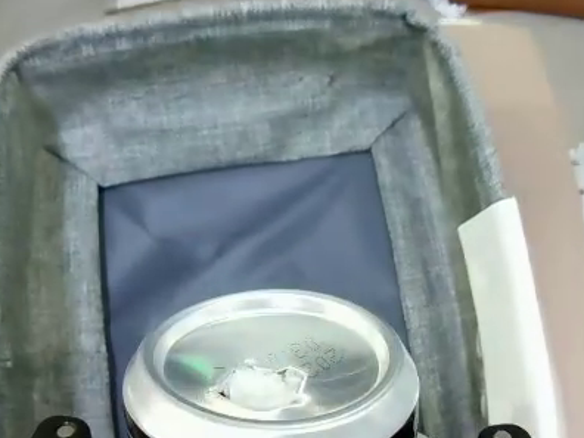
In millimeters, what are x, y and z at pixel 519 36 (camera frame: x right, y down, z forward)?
(131, -108, 278)

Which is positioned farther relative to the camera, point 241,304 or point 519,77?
point 519,77

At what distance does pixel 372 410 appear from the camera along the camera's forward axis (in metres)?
0.106

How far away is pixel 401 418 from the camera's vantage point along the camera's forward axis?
0.355 ft

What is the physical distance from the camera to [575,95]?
3.400ft

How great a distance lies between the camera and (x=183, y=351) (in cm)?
12.2

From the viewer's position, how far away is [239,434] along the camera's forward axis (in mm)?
96

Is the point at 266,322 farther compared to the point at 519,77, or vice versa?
the point at 519,77

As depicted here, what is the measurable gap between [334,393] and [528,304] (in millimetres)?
84

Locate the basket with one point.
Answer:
[24, 288]

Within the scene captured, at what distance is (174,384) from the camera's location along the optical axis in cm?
11.1

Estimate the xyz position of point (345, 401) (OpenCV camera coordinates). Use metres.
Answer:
(0.012, 0.039, 0.109)

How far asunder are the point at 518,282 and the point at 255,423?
0.344 ft

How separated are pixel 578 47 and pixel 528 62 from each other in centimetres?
103.0

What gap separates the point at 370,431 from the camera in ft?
0.338

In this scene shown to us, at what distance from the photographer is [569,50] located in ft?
3.556
